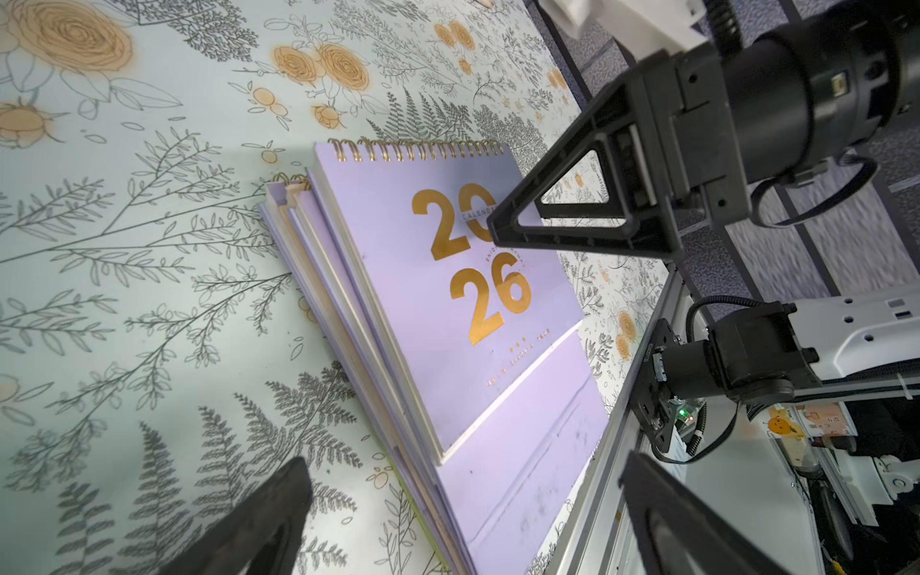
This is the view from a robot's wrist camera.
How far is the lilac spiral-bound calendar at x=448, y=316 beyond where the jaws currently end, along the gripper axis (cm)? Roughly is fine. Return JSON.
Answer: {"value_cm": 7}
